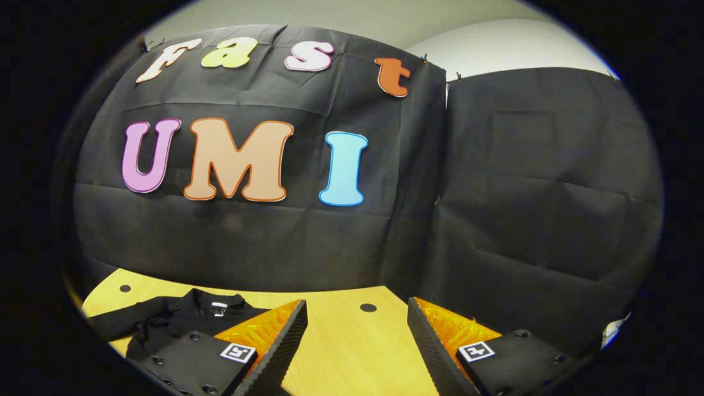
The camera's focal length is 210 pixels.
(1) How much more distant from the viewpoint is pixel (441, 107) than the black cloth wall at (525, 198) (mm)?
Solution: 327mm.
